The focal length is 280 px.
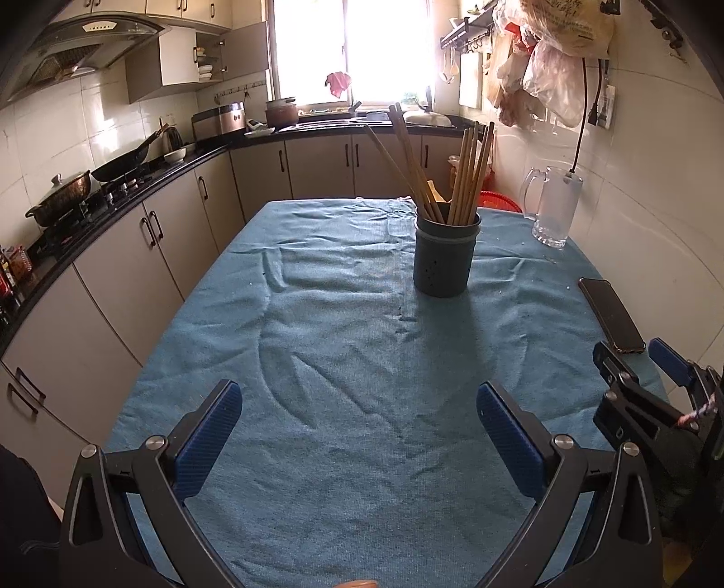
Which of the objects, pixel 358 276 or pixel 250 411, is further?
pixel 358 276

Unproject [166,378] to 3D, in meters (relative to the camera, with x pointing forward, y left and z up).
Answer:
(0.256, 0.223, -0.089)

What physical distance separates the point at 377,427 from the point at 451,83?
78.35 inches

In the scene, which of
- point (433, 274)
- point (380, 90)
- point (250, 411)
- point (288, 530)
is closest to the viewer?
point (288, 530)

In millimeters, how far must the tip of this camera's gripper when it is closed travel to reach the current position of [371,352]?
164

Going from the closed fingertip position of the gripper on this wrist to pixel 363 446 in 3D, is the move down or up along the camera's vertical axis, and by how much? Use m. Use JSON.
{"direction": "down", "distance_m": 0.090}

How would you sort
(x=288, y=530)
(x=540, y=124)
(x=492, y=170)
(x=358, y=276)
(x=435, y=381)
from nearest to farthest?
(x=288, y=530) → (x=435, y=381) → (x=358, y=276) → (x=540, y=124) → (x=492, y=170)

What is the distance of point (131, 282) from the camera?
78.0cm

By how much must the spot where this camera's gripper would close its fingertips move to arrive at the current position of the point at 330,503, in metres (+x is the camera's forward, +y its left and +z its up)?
(0.046, 0.023, -0.124)

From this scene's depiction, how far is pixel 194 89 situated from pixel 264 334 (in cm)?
227.9

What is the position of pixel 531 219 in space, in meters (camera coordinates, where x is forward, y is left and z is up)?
(0.550, -0.405, 0.194)

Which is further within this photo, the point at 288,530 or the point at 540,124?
the point at 540,124

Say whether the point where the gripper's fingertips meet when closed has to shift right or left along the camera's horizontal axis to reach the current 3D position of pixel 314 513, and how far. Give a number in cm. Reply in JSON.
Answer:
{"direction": "left", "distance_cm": 3.5}

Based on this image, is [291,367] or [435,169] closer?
[291,367]

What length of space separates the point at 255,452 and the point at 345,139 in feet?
4.871

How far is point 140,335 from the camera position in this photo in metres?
0.829

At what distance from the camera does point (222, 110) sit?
45.67 inches

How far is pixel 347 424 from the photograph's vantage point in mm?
232

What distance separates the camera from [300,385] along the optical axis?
0.861ft

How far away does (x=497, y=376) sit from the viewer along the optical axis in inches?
10.29

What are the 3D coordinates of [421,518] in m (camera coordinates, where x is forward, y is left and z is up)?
(0.164, -0.048, -0.169)

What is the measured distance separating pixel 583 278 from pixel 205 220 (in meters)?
1.527

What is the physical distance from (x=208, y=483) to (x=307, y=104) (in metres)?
2.241

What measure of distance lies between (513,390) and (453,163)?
4.100ft

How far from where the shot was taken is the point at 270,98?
5.182 ft

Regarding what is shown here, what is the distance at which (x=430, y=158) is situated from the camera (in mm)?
1334

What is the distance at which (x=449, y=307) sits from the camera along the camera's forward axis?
341 millimetres
